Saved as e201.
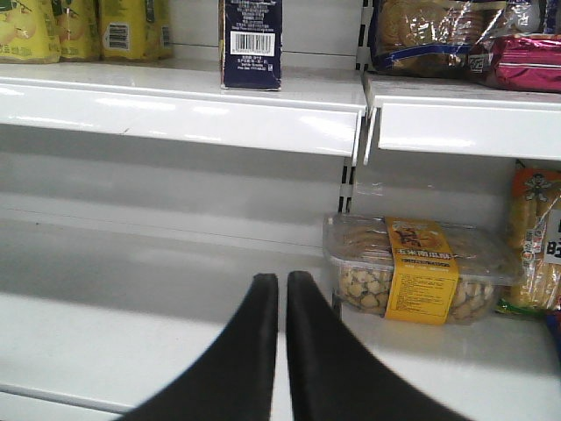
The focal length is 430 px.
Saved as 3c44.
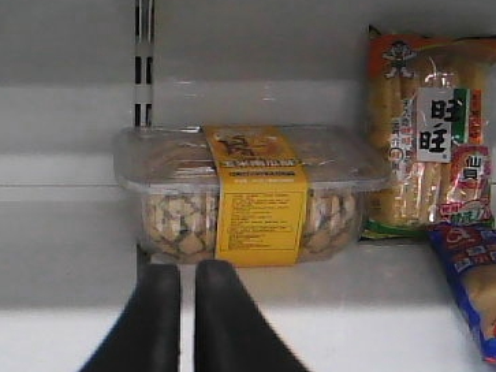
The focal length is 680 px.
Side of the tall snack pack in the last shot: right.
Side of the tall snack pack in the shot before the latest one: left.
